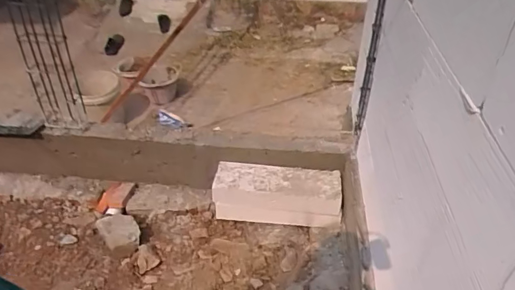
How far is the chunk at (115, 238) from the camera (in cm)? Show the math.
Endpoints: (98, 233), (140, 233)
Actual span ≈ 17.6 cm
Span in pixels = 140 - 98 = 42 px
Focal length ≈ 420 px
Distance from the camera = focal length * actual span / span in pixels = 420 * 17.6 / 42 = 176.0 cm
